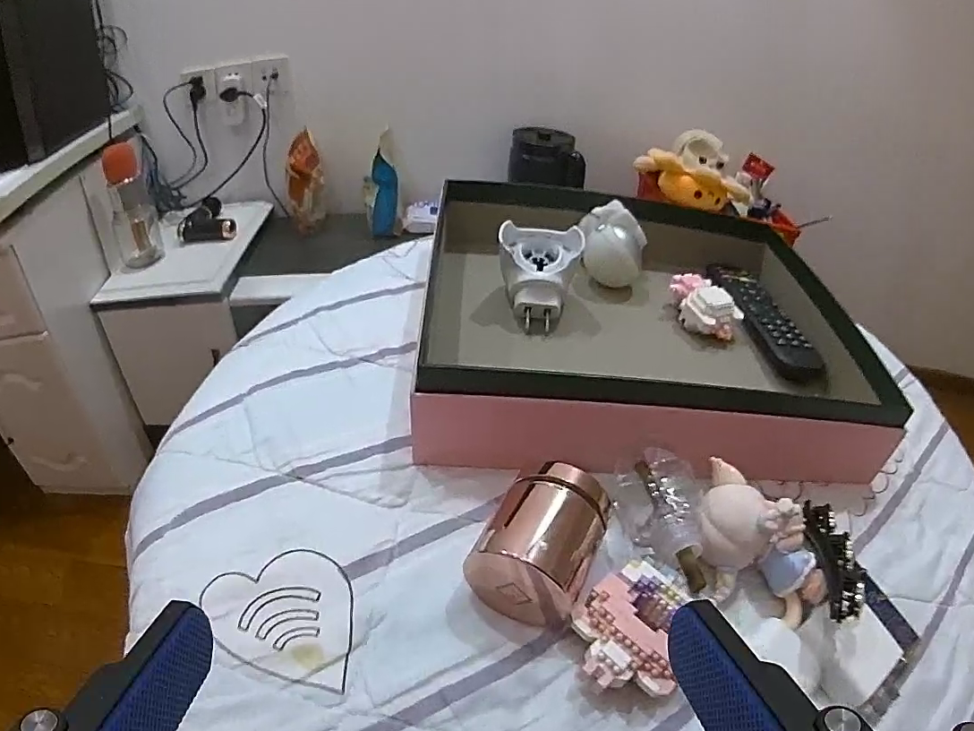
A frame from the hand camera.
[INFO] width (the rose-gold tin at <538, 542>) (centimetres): 4
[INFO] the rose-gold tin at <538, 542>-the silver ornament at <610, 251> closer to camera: rose-gold tin
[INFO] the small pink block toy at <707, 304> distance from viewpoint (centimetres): 33
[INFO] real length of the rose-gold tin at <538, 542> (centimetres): 7
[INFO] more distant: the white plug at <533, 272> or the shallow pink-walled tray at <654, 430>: white plug
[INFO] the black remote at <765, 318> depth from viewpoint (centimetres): 35
